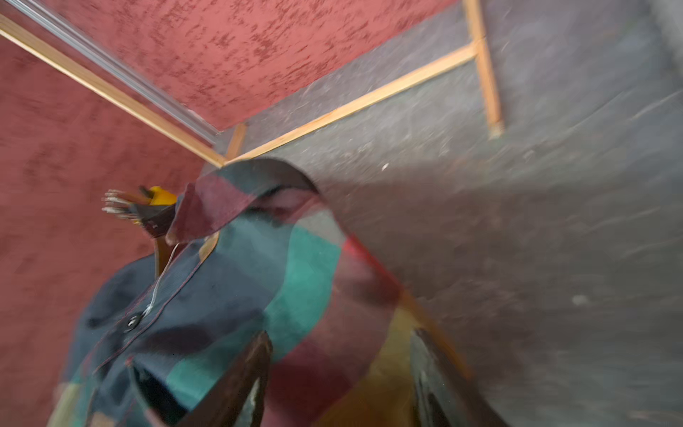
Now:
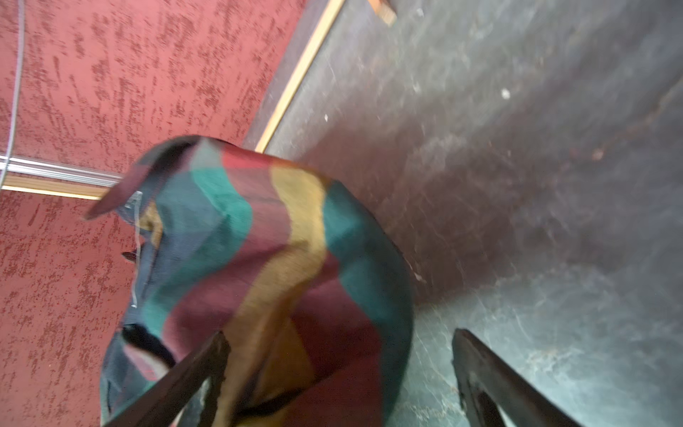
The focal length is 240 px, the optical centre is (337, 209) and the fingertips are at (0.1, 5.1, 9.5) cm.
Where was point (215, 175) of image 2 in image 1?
[323, 250]
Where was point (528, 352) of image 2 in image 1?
out of view
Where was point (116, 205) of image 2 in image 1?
[203, 234]
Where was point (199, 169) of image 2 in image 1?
[309, 232]
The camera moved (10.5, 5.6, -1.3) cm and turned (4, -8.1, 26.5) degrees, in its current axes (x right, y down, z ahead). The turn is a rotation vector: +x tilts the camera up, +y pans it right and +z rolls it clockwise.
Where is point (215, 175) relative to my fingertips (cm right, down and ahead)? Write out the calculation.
Match in image 1: (323, 250)
Lens distortion: small
Corrected for the turn = (323, 250) rotated by (-4, 8.1, -26.5) degrees = (380, 261)
Parallax in x = 380 - 215 = 165 px
Pixels from centre = 380 - 337 = 43 px
Depth = (focal length · move right - pixels from centre · move ahead) / parallax = (240 · 10.5 - 43 · (-1.3)) / 165 = (2520 - (-55.9)) / 165 = 2575.9 / 165 = 15.6 cm
Right of the camera ≈ -7.9 cm
Down from the camera ≈ -2.0 cm
From the fingertips = (right, down, depth) - fingertips = (-7.9, -2.0, 15.6) - (0.1, 5.1, 9.5) = (-8.0, -7.1, 6.1) cm
Is that point where the fingertips would close? no
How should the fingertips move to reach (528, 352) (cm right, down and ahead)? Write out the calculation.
Match in image 1: out of view, so can't triangulate
Estimated depth ≈ 13.7 cm
Right of the camera ≈ 11.0 cm
Down from the camera ≈ 7.7 cm
From the fingertips = (right, down, depth) - fingertips = (11.0, 7.7, 13.7) - (0.1, 5.1, 9.5) = (10.9, 2.6, 4.2) cm
Is that point where the fingertips would close? no
